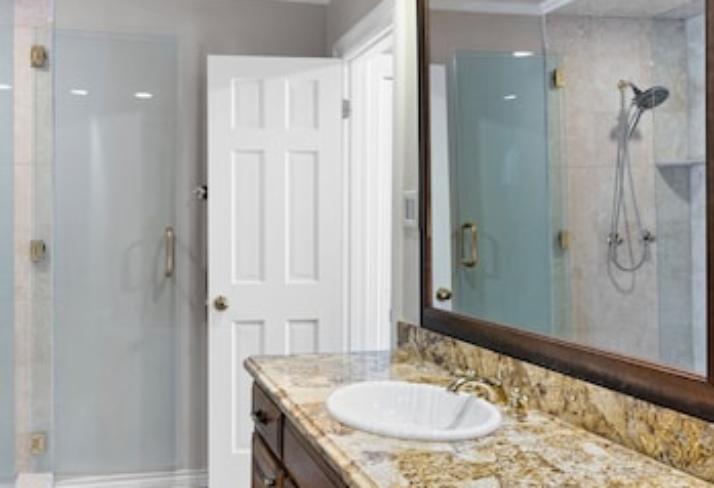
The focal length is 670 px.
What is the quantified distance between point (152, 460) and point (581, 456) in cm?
237

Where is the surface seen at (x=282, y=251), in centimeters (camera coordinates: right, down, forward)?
(-36, 3, 312)

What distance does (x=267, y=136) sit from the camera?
3080 mm

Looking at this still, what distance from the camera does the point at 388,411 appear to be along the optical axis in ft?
6.06

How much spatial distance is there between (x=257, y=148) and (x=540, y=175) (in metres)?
1.62

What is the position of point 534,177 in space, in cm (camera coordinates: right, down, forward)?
(45, -17, 180)

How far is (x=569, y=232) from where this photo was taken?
1.68 meters

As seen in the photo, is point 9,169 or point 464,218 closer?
point 464,218

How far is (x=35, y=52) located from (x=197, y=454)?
2.04m

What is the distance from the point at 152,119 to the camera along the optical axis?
309 cm

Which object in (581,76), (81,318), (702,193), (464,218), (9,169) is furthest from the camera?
(81,318)

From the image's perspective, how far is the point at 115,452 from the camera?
122 inches

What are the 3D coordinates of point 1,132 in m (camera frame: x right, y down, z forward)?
(-1.31, -0.41, 2.32)

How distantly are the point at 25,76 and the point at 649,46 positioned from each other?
2501 millimetres

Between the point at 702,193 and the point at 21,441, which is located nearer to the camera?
the point at 702,193

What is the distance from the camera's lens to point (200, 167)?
3.17 m

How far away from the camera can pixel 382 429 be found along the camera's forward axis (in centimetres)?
144

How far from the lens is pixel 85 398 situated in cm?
303

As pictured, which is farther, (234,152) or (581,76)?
(234,152)

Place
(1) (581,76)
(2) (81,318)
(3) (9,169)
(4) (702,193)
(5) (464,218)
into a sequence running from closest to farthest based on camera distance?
(4) (702,193) → (1) (581,76) → (5) (464,218) → (3) (9,169) → (2) (81,318)

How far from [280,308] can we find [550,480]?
6.64 ft

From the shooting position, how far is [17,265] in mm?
2761

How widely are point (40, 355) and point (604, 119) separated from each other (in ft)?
8.26
